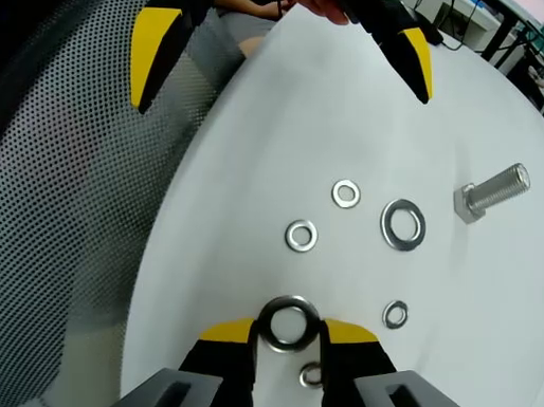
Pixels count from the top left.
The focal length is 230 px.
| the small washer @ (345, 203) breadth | 1.9 cm |
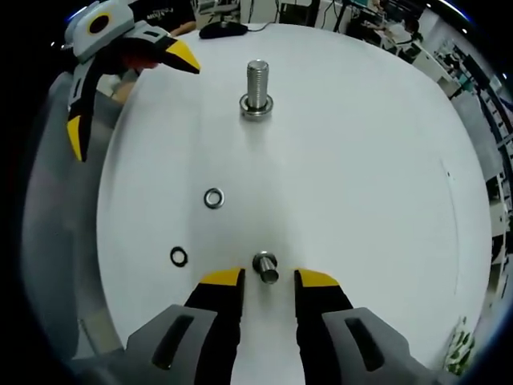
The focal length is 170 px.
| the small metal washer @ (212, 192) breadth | 1.9 cm |
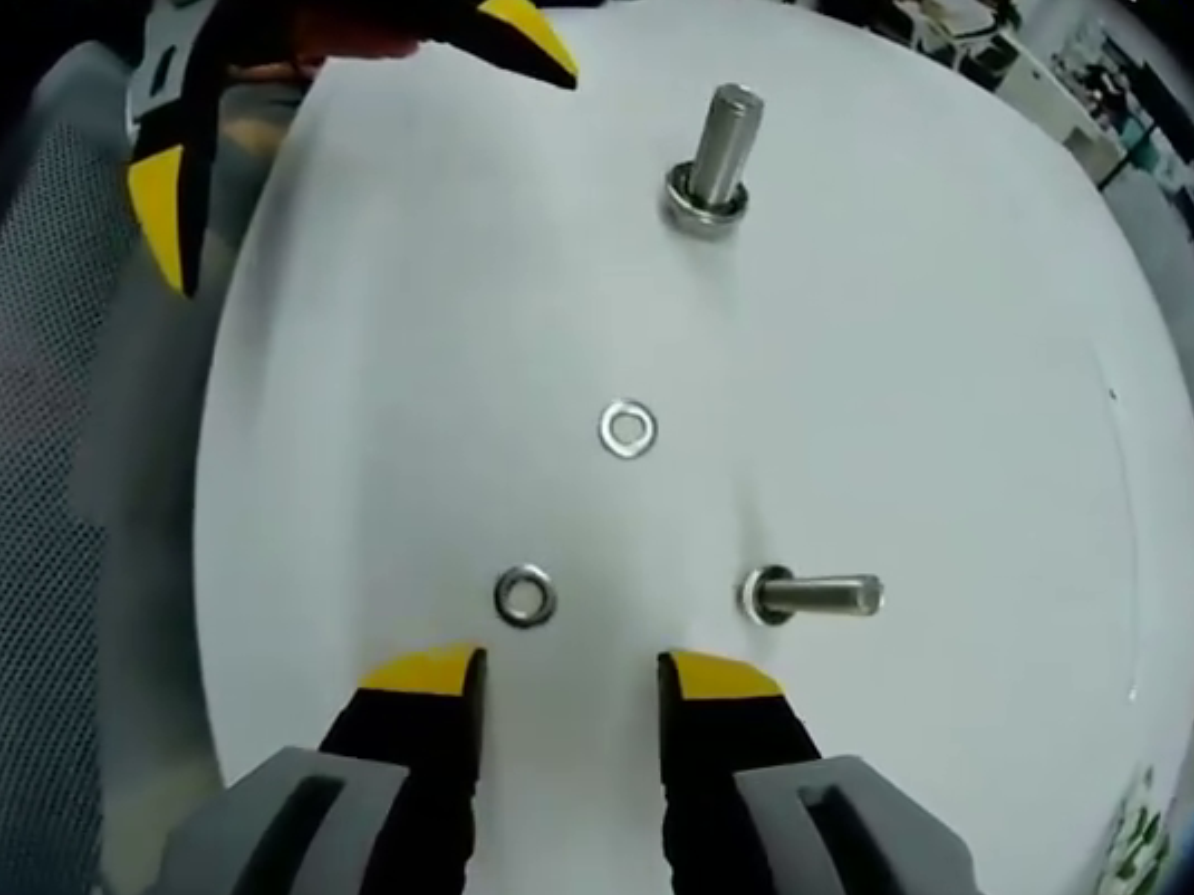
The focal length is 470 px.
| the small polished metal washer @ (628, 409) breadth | 1.9 cm |
